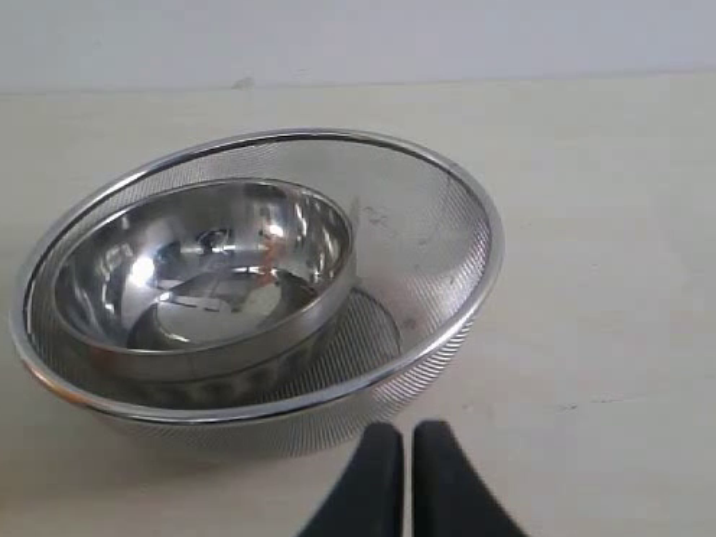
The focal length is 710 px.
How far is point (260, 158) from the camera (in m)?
0.373
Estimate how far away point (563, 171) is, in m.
0.461
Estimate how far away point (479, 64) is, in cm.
58.6
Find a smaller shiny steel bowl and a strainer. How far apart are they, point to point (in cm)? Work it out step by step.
Smaller shiny steel bowl: pixel (211, 280), depth ≈ 33.4 cm
Strainer: pixel (426, 224), depth ≈ 35.6 cm
Difference across the image ≈ 10.5 cm
Depth difference = 35.6 - 33.4 = 2.2 cm
Straight-line distance = sqrt(difference across the image^2 + depth difference^2) = sqrt(10.5^2 + 2.2^2) = 10.7 cm
